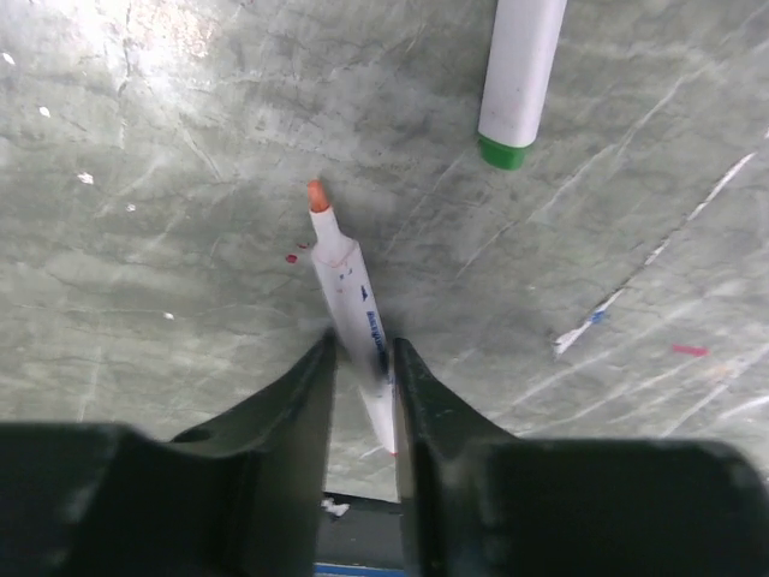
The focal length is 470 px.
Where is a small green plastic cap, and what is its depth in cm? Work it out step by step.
Pixel: (502, 156)
Edges: (481, 150), (523, 160)
Size in the image = sqrt((523 - 481)^2 + (160 - 150)^2) = 43 px
Physical size: about 1.0 cm
Depth = focal length * physical size / size in the image = 470 * 1.0 / 43 = 10.9 cm
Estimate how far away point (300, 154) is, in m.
0.110
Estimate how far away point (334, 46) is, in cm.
9.7
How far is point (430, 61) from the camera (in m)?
0.100
